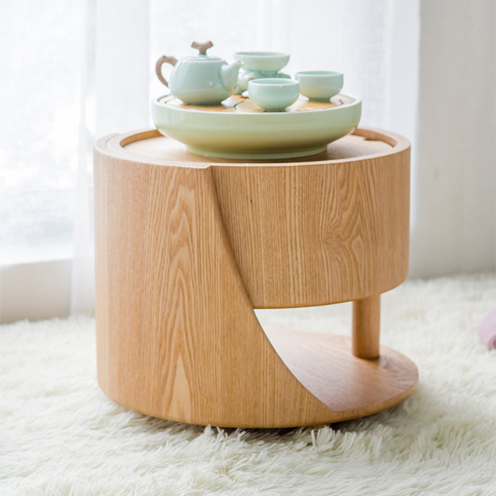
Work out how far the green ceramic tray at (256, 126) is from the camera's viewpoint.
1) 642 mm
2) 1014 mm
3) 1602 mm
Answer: 3) 1602 mm
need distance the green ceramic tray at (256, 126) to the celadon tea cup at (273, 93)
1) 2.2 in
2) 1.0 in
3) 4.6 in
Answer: 1) 2.2 in
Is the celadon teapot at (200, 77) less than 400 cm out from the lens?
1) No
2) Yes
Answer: 2) Yes
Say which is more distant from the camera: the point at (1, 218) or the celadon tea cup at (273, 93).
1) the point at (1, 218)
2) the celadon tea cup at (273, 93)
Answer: 1) the point at (1, 218)
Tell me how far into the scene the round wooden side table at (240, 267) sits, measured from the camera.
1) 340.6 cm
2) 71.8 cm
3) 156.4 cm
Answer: 3) 156.4 cm
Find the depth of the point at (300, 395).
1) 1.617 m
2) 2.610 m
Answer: 1) 1.617 m
